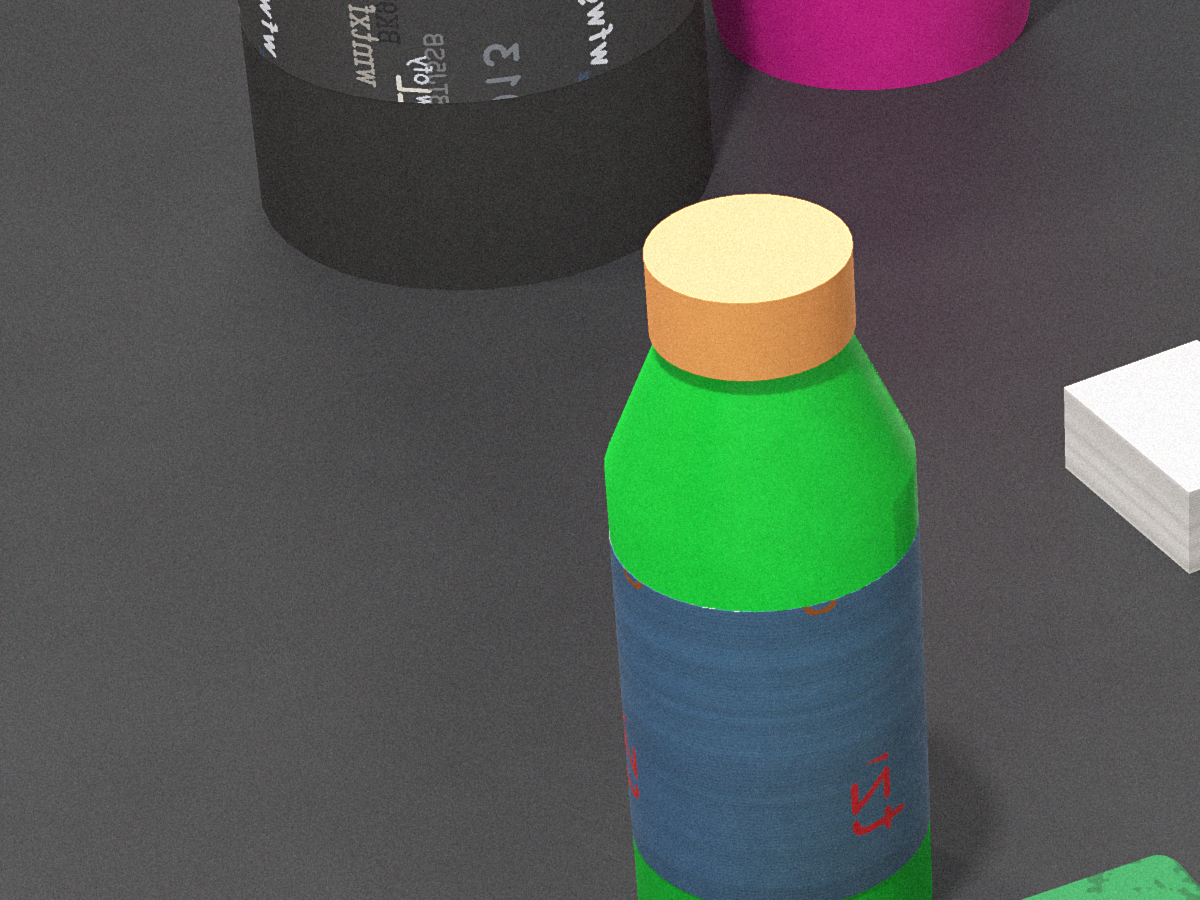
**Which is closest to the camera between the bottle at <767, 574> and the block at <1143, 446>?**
Comparing the bottle at <767, 574> and the block at <1143, 446>, the smaller distance from the camera belongs to the bottle.

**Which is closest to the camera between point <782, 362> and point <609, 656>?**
Comparing point <782, 362> and point <609, 656>, the smaller distance from the camera belongs to point <782, 362>.

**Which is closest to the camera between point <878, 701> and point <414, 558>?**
Comparing point <878, 701> and point <414, 558>, the smaller distance from the camera belongs to point <878, 701>.

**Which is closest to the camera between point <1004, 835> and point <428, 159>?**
Comparing point <1004, 835> and point <428, 159>, the smaller distance from the camera belongs to point <1004, 835>.

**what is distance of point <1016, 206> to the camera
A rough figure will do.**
The estimated depth of point <1016, 206> from the camera is 957 mm.

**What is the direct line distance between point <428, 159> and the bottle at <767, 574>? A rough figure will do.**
Straight-line distance, point <428, 159> to the bottle at <767, 574>: 222 mm.

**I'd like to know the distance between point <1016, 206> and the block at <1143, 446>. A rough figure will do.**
From point <1016, 206> to the block at <1143, 446> it is 111 mm.

